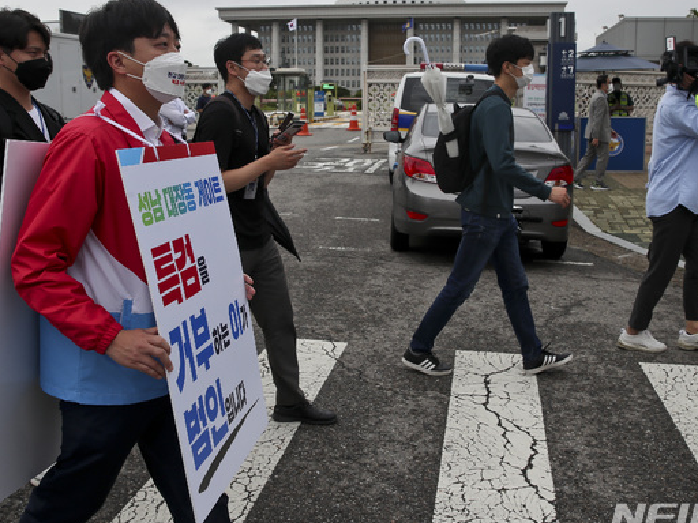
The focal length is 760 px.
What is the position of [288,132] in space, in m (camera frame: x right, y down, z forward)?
(-0.27, -0.57, 3.34)

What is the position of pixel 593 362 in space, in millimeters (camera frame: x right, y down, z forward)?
(1558, 646, 4896)

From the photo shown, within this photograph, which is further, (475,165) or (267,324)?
(475,165)

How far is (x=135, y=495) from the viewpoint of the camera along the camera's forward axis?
3184 mm

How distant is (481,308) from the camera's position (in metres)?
6.10

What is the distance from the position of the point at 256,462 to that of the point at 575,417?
1721 mm

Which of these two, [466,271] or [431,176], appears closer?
[466,271]

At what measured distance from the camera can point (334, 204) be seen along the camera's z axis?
11423 mm

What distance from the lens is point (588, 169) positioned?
53.2 feet

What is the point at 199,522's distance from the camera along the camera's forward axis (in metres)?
1.92

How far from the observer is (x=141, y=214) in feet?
5.79

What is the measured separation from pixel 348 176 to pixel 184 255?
13298 mm

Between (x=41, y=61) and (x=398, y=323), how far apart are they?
328cm

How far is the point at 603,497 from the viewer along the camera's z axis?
10.6 ft

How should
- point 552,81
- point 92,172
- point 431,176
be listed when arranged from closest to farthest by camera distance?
point 92,172 → point 431,176 → point 552,81

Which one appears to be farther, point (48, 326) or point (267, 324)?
point (267, 324)

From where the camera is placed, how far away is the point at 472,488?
10.8ft

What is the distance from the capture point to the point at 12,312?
6.23 ft

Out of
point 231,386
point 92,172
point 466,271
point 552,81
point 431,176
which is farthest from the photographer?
point 552,81

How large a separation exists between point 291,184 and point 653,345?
942 cm

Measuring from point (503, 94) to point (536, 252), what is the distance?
4369 millimetres

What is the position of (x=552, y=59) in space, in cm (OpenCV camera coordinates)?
(325, -324, 1216)

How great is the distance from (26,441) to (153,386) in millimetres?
395
